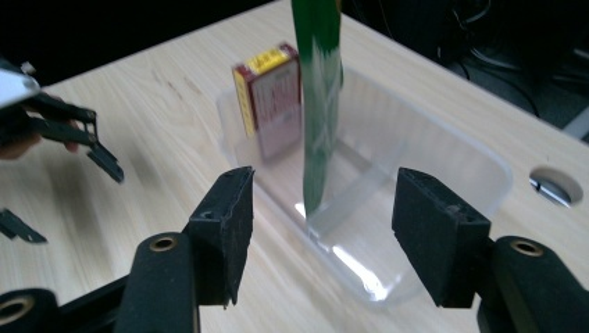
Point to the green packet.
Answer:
[317, 104]

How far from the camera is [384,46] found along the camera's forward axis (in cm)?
49.0

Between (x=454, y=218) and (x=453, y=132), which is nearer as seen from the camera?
(x=454, y=218)

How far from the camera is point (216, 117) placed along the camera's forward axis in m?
0.40

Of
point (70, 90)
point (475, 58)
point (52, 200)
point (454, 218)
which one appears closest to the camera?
point (454, 218)

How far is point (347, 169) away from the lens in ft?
1.12

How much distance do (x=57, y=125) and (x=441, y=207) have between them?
0.32 m

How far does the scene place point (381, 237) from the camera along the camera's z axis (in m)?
0.29

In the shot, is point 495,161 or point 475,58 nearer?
point 495,161

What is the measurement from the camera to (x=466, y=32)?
4.550 ft

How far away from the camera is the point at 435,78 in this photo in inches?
17.10

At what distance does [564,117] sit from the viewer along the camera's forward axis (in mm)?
1262

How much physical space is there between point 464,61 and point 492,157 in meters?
1.56

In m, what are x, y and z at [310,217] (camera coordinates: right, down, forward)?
(0.013, 0.040, 0.239)

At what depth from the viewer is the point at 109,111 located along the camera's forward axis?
1.379 feet

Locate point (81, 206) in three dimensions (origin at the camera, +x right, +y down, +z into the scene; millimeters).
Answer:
(-233, 43, 328)

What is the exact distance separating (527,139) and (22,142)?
52.4 cm

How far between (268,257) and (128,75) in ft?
1.23

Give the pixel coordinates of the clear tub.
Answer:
(479, 165)
